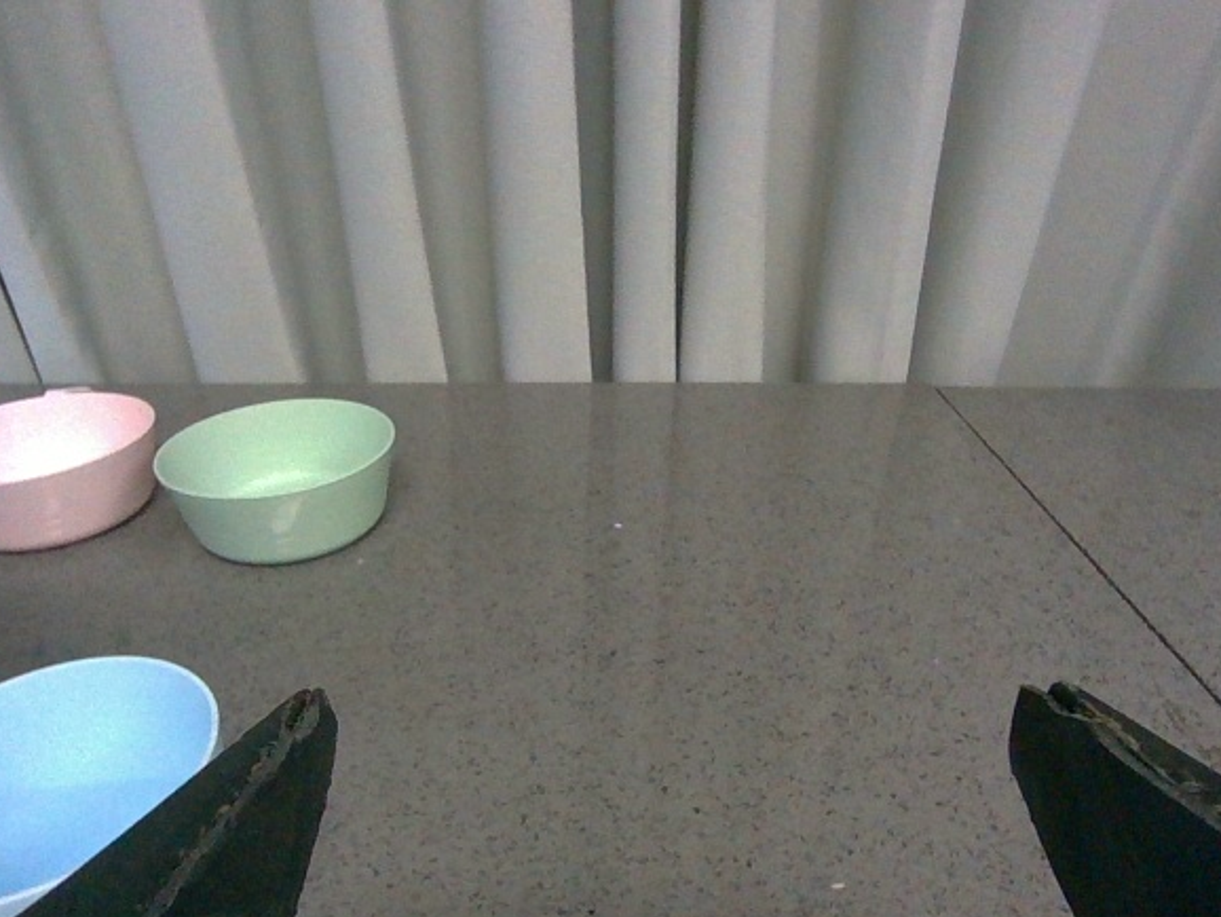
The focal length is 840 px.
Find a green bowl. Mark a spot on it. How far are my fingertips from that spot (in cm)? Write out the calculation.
Where the fingertips would meet: pixel (648, 706), depth ≈ 10.0 cm
Green bowl: pixel (311, 508), depth ≈ 39.5 cm
Forward = object depth - fingertip depth = 39.5 - 10.0 = 29.5 cm
Right of the fingertips ≈ -13.5 cm
Down from the fingertips ≈ -2.7 cm
Straight-line distance = √(forward² + right² + down²) = √(29.5² + (-13.5)² + (-2.7)²) = 32.6 cm
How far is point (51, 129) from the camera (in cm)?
57.9
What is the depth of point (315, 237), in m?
0.617
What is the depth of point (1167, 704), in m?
0.325
